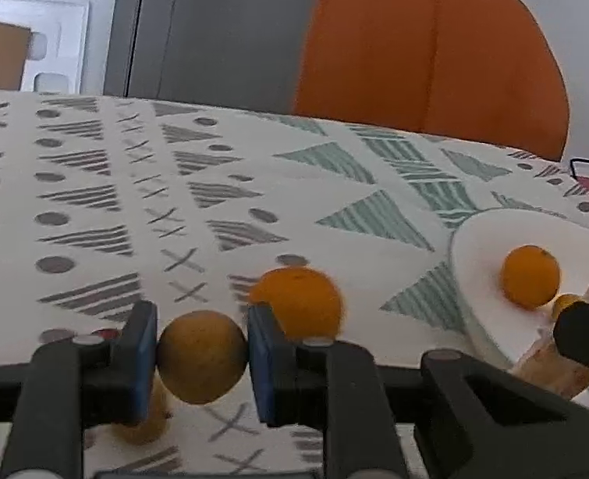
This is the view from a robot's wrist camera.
Pixel (65, 98) sits deeper in the scene than pixel (516, 402), by 34.0 cm.
Measured from the camera, pixel (402, 5) sits behind pixel (444, 411) by 67.3 cm.
Pixel (65, 98) and pixel (178, 466) sit about 33.4 cm from each other.
From the viewpoint of this photo, pixel (583, 116) is 109.9 cm away.
From the lens, pixel (108, 71) is about 157.2 cm away.
In this image, the depth of pixel (178, 466) is roughly 19.9 cm.
